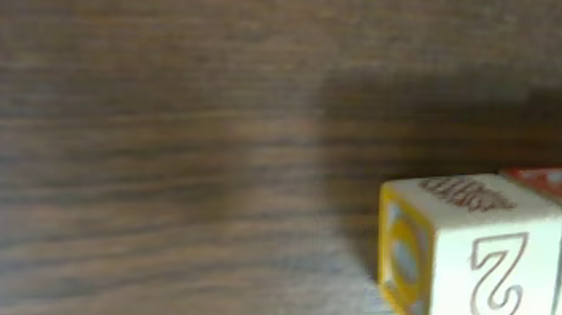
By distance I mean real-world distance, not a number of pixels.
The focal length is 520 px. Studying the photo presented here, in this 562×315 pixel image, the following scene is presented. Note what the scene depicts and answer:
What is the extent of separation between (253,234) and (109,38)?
50 mm

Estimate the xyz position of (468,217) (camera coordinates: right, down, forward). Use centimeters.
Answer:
(3.7, 1.2, 9.8)

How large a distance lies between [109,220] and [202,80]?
1.39 inches

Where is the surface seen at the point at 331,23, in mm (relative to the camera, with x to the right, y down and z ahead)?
(11, -29, 113)

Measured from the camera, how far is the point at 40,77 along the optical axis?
4.23 inches

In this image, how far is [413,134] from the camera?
12.1cm

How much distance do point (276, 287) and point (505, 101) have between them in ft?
0.24

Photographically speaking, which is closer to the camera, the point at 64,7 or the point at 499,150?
the point at 64,7

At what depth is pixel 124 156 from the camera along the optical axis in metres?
0.11

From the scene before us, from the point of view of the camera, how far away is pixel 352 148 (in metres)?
0.12

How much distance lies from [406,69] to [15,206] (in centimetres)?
8.7

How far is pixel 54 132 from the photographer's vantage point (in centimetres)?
11.0

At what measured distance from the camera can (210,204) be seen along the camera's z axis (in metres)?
0.12

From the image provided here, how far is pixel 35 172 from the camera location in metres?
0.11

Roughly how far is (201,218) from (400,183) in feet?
0.15

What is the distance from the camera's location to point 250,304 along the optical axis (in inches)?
4.87

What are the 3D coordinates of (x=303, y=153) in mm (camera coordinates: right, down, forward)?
(5, -1, 118)

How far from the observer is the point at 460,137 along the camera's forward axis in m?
0.12

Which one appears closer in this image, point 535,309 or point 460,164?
point 535,309
